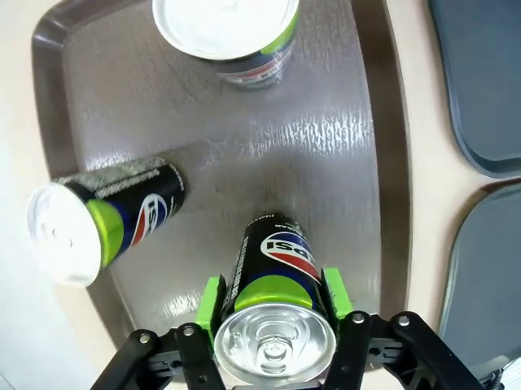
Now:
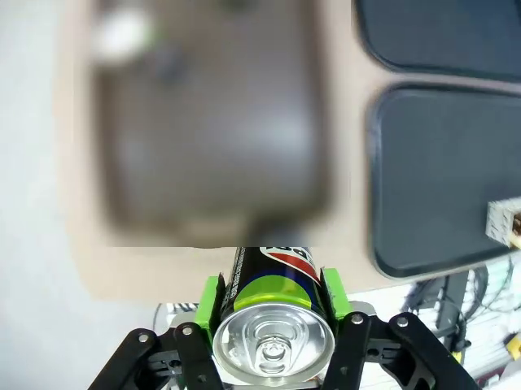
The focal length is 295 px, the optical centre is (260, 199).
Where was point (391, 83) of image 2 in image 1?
[483, 192]
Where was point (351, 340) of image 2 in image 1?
on the gripper
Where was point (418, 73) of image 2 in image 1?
[513, 172]
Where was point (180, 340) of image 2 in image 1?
on the gripper
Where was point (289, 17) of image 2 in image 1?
[353, 99]
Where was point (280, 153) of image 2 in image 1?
hidden
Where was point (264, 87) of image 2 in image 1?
[318, 217]
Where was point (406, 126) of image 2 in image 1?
[491, 244]
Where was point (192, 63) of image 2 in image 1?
[205, 182]
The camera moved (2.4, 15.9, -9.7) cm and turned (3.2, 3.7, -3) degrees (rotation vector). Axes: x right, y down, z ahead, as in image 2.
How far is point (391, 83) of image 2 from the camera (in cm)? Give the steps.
Match in image 1: (483, 192)
Lens distortion: too large to triangulate
Estimated depth: about 32.0 cm
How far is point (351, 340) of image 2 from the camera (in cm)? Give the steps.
Match in image 1: it moves with the camera, so can't triangulate
Estimated depth: about 9.9 cm
